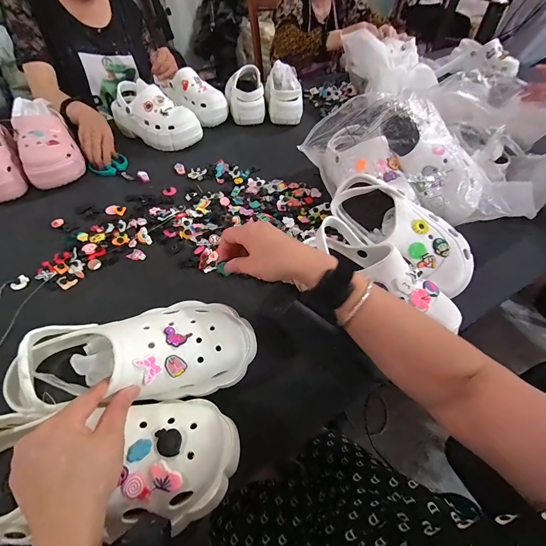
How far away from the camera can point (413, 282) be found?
15.80 inches

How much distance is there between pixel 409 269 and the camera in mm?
406

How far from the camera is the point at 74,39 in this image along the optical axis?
821 millimetres

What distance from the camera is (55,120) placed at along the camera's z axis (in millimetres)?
674

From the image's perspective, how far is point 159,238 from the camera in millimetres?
570

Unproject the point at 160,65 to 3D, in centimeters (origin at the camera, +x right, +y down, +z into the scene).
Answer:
(-30.4, -56.4, 80.8)

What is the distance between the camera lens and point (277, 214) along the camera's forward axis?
2.021 ft

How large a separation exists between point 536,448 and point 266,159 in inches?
35.28

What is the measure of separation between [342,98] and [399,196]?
648 millimetres

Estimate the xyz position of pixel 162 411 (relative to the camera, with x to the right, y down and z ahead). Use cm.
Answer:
(-11.6, 14.6, 31.3)

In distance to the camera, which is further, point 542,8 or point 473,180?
point 542,8

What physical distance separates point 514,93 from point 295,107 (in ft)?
1.637

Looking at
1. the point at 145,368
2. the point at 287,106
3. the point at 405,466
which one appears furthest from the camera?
the point at 405,466

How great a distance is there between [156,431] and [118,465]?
0.131 ft

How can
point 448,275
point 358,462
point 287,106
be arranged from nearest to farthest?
1. point 448,275
2. point 358,462
3. point 287,106

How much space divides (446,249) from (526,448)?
25.5 centimetres

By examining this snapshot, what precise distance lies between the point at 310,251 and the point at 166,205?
418mm

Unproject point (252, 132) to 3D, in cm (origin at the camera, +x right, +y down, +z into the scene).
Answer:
(-6.3, -42.4, 90.1)

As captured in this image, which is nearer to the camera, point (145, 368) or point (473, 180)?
point (145, 368)

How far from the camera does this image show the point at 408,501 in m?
0.362

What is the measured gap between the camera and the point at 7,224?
57.3 centimetres

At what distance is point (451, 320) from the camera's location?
39.3 centimetres

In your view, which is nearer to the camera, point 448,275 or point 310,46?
point 448,275
